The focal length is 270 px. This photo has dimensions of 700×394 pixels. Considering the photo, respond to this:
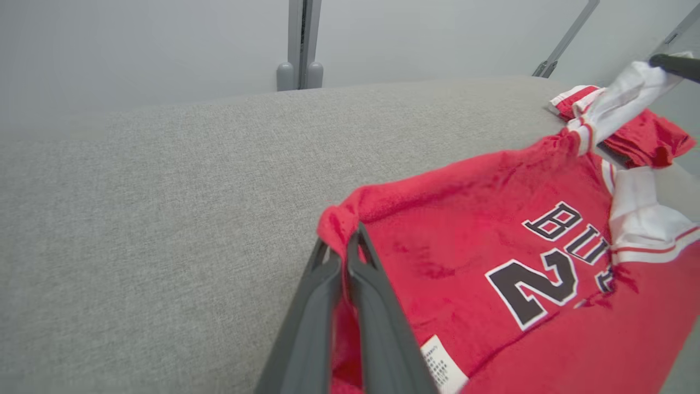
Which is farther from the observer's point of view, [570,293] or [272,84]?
[272,84]

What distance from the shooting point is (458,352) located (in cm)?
16.3

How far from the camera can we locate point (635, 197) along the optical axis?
25.8 centimetres

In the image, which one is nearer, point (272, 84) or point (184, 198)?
point (184, 198)

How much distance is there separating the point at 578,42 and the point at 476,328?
1299mm

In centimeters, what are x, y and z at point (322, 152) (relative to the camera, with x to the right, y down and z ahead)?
(-2.7, -5.3, 25.0)

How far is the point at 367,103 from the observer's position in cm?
32.9

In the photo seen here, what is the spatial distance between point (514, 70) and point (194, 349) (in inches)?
48.90

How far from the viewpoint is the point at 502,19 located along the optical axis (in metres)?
0.771

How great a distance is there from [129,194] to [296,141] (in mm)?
138

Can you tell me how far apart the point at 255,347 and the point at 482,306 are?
150 mm

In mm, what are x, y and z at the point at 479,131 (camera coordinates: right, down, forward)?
(162, -98, 335)

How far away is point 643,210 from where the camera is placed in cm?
24.1

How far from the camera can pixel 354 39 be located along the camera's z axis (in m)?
0.630

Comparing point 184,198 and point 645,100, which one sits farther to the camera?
point 645,100

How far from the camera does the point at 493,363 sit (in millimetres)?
161

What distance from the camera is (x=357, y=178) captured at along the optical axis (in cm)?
23.7
